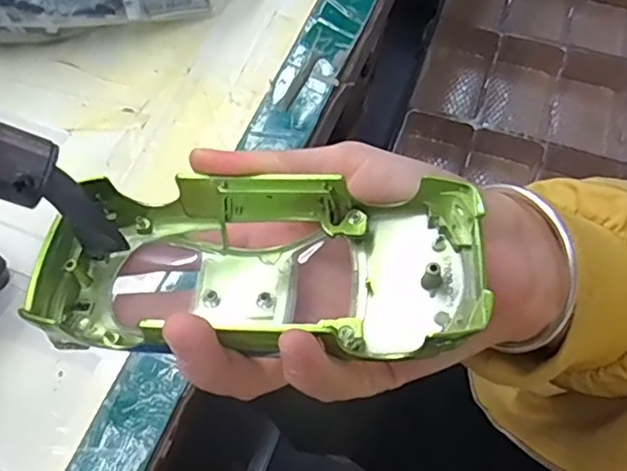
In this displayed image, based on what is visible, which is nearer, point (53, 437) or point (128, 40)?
point (53, 437)

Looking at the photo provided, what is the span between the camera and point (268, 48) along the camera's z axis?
1.295 ft

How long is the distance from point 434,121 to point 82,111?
44.8cm

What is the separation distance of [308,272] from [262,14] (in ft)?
0.85

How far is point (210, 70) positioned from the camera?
385 mm

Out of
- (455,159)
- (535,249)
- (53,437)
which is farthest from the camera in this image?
(455,159)

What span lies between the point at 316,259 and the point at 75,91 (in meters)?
0.24

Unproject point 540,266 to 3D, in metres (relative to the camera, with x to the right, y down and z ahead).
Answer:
(0.074, 0.010, 0.196)

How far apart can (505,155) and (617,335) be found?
0.50m

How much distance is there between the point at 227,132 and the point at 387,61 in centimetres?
97.5

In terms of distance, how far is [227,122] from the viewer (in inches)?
14.49

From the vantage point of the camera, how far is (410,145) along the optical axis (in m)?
0.73

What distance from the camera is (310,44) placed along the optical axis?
15.67 inches

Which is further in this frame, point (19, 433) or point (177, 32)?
point (177, 32)

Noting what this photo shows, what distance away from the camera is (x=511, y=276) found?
0.633 feet

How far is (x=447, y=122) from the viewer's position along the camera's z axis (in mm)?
705

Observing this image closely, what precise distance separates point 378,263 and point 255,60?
0.23 m

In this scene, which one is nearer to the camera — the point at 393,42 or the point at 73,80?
the point at 73,80

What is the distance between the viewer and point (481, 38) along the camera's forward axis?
76.4cm

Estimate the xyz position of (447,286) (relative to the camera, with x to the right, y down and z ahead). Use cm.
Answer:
(4.0, 1.5, 17.8)

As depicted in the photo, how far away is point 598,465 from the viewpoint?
0.879 feet

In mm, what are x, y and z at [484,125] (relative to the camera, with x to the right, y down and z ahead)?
(196, -126, 691)

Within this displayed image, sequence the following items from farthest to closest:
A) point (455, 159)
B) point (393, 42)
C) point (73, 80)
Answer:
1. point (393, 42)
2. point (455, 159)
3. point (73, 80)
